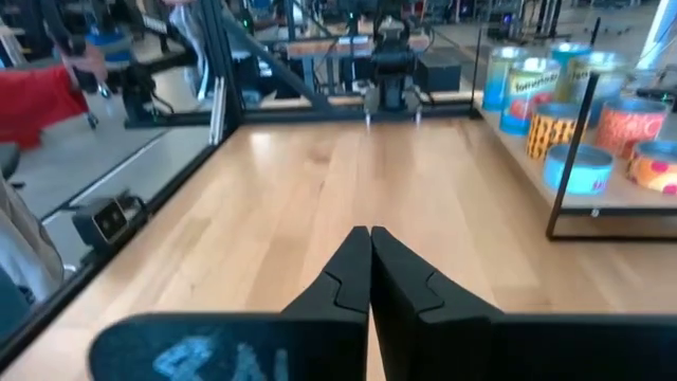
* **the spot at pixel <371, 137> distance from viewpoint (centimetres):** 67.7
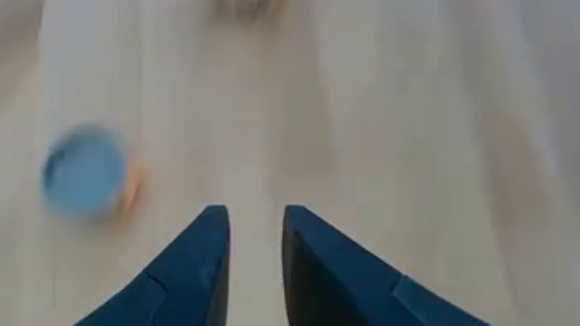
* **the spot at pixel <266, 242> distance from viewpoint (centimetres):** 37.3
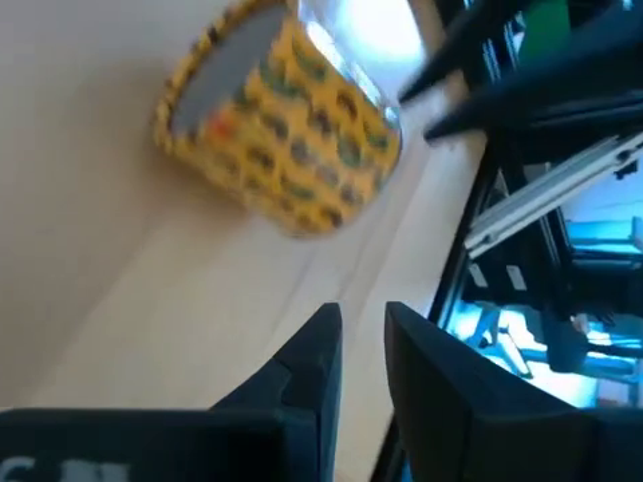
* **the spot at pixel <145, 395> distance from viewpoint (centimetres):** 14.5
